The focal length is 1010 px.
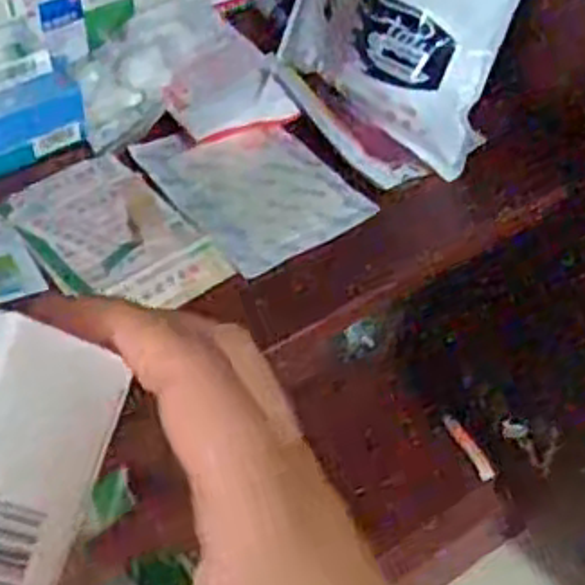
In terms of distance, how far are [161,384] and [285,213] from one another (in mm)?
388

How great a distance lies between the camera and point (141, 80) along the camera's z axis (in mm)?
672

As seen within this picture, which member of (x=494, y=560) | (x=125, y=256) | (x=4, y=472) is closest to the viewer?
(x=4, y=472)

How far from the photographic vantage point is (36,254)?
0.591m

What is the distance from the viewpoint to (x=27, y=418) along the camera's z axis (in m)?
0.216

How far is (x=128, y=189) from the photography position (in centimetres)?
62.8

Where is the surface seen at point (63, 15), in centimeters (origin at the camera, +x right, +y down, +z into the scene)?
(-15.5, -18.8, 68.4)

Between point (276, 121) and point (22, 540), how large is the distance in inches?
18.79

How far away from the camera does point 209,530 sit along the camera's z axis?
0.220 metres

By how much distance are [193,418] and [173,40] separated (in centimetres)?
51.3

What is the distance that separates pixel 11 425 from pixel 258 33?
624mm

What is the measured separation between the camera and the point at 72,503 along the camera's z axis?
0.736 feet

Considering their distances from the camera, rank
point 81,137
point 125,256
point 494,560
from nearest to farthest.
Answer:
point 125,256, point 81,137, point 494,560

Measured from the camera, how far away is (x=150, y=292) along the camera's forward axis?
57.7 cm

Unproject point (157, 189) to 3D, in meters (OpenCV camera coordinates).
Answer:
(-0.084, -0.064, 0.628)

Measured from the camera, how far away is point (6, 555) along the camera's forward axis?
214mm

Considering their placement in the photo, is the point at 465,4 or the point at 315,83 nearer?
the point at 465,4

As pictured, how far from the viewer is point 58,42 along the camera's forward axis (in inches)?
27.19

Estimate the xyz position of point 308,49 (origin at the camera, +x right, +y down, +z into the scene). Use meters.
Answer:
(0.011, -0.172, 0.708)

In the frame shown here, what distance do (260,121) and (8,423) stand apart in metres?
0.469

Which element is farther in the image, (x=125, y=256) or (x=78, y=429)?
(x=125, y=256)

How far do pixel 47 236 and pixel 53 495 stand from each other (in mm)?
397

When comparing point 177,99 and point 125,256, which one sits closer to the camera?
point 125,256
